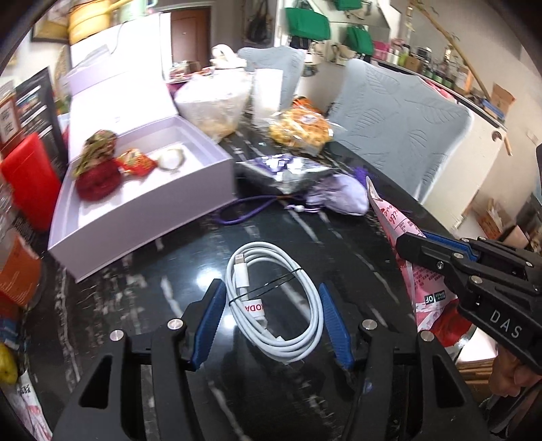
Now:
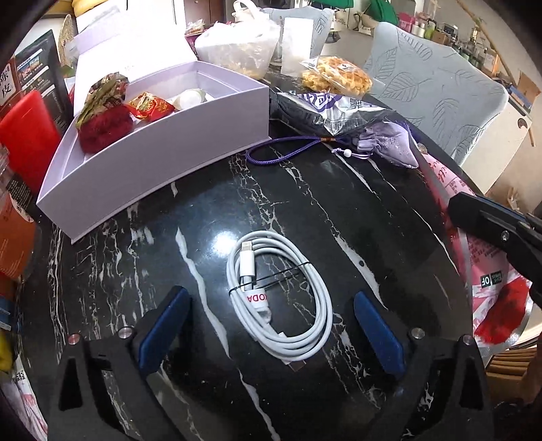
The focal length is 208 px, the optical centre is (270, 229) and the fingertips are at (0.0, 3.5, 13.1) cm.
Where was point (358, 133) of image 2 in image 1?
[309, 190]
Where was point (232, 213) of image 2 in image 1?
[205, 265]
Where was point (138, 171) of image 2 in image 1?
[131, 229]
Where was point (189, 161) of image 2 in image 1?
[171, 221]
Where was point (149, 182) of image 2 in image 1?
[140, 237]
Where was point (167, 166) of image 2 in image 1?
[153, 225]
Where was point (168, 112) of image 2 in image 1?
[152, 168]
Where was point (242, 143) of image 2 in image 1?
[213, 204]
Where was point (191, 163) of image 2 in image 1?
[173, 222]
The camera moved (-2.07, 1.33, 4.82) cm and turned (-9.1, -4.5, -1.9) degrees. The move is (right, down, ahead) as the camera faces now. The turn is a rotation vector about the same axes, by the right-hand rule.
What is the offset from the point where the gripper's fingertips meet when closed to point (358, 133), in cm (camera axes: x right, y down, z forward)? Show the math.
Match in image 1: (309, 190)
Lens distortion: too large to triangulate
Depth by eye ≈ 17.7 cm
Right of the camera ≈ 8.8 cm
Down from the camera ≈ -9.5 cm
Offset = (right, down, depth) − fingertips = (8.8, -9.5, 17.7) − (0.0, 3.5, 13.1) = (8.8, -13.0, 4.6) cm
Would the fingertips close on that exact spot? no
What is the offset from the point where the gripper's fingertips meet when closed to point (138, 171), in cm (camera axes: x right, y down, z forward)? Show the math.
Match in image 1: (131, 229)
Lens distortion: too large to triangulate
Depth by eye ≈ 13.7 cm
Right of the camera ≈ -10.5 cm
Down from the camera ≈ -4.6 cm
Offset = (right, down, depth) − fingertips = (-10.5, -4.6, 13.7) − (0.0, 3.5, 13.1) = (-10.5, -8.1, 0.6) cm
Would the fingertips close on that exact spot? no
